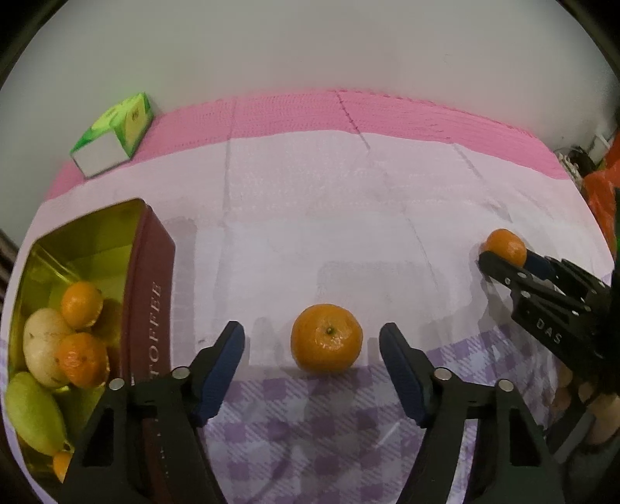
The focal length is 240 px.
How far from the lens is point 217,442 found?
0.346 feet

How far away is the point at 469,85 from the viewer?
299mm

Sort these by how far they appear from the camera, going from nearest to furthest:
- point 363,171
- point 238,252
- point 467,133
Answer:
point 238,252 < point 363,171 < point 467,133

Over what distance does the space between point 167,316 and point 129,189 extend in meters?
0.177

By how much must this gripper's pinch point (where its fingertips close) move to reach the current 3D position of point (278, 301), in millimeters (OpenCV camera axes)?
(-20, -9, 23)

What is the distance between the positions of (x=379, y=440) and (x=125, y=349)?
14.9cm

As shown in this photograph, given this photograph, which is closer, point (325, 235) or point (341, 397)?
point (341, 397)

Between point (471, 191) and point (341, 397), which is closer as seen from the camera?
point (341, 397)

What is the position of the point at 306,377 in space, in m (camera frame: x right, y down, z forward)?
(-0.002, 0.068, 0.130)

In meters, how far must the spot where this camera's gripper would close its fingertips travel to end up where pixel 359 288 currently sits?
0.048

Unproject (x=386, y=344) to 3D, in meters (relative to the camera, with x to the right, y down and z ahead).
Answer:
(0.034, 0.037, 0.099)

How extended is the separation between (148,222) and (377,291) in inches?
6.32

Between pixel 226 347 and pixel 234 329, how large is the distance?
1.2 cm

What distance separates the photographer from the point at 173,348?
0.132 meters

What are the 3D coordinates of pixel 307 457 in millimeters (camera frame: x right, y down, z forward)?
(-2, 114, 105)

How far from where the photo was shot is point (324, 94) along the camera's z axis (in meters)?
0.312

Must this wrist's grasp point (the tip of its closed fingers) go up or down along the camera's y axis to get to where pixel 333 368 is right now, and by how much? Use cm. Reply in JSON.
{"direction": "down", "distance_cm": 2.0}

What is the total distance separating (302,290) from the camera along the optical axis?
0.518 feet

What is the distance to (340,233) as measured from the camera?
0.596ft

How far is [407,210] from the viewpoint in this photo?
0.650 ft

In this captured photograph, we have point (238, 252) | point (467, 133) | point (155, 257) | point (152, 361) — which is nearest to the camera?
point (152, 361)

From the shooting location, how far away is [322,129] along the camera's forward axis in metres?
0.257

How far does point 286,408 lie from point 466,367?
12.6cm

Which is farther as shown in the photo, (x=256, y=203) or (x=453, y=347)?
(x=256, y=203)

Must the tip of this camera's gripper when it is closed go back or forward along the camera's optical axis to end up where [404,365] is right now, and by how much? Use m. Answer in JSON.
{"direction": "back", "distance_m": 0.052}

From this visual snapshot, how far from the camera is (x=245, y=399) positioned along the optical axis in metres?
0.121

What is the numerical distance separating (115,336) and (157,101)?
0.375 meters
